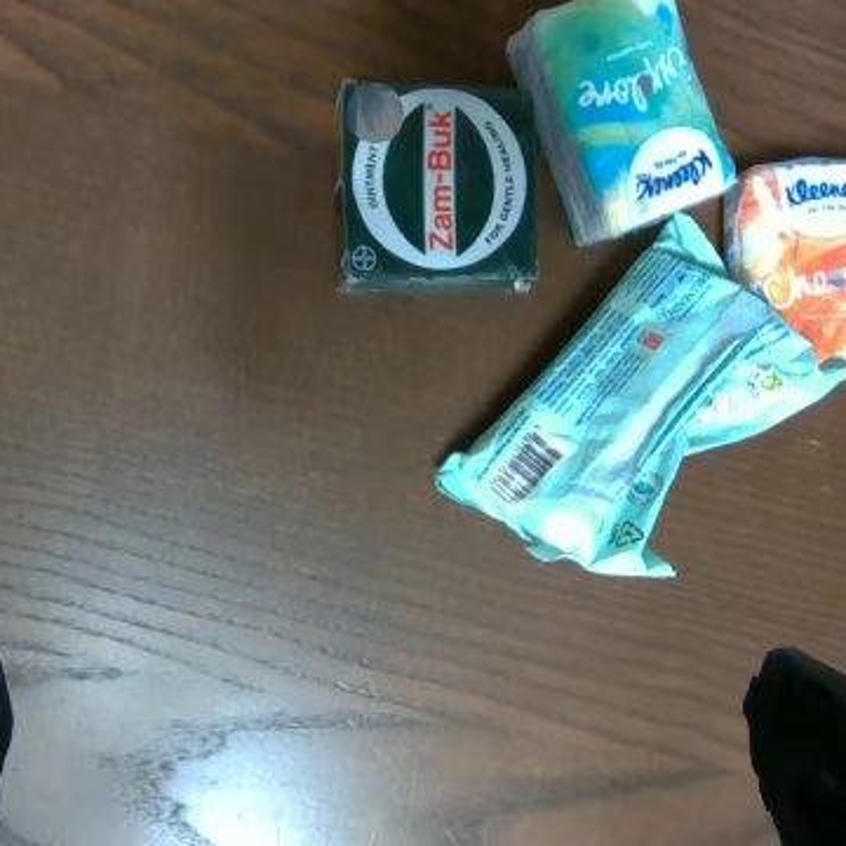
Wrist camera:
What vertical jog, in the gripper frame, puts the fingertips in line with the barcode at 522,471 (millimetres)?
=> 49 mm down
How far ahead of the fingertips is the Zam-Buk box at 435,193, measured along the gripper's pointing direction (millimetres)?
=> about 175 mm
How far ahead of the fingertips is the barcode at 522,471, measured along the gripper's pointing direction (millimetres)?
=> about 143 mm
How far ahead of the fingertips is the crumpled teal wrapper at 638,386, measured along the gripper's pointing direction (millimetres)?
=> about 153 mm
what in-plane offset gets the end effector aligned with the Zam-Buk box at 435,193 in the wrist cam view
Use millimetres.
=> 19 mm to the right, 32 mm up
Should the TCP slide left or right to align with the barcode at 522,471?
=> right
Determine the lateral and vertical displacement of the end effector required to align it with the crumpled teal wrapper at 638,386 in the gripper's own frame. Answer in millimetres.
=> 84 mm to the right, 24 mm down
